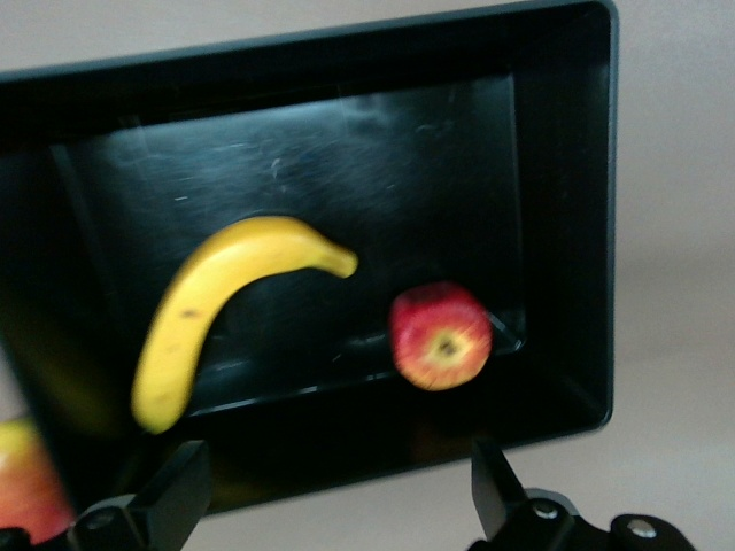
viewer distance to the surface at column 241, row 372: 33 cm
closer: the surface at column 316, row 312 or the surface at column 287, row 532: the surface at column 316, row 312
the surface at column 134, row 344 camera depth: 32 cm
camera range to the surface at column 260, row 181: 30 cm
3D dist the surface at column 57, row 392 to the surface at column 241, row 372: 12 cm
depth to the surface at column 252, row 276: 29 cm
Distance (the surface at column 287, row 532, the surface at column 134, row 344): 21 cm
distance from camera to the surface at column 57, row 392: 24 cm
